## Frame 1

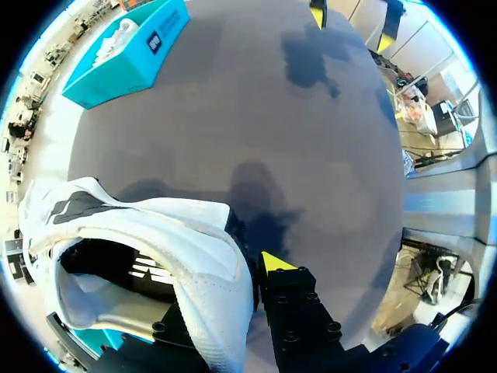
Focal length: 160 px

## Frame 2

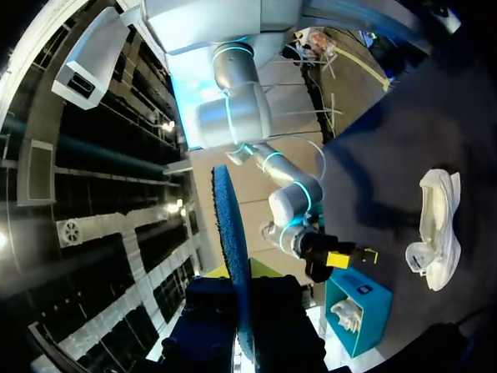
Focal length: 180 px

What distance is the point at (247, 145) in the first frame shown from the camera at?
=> 27.7 centimetres
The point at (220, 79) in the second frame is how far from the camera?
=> 39.6 centimetres
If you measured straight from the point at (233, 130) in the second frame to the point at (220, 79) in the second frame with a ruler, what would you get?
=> 16.4 centimetres
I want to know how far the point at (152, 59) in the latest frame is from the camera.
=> 521.9 centimetres
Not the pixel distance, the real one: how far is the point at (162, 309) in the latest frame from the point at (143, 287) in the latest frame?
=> 132.8 centimetres
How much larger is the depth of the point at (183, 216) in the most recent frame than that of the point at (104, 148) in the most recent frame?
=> 365.3 centimetres
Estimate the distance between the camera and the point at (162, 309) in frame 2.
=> 460.8 centimetres
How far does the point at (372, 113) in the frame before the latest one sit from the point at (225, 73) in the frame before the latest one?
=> 35.7 centimetres
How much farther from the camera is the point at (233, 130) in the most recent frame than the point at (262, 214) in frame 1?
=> 10.4 centimetres
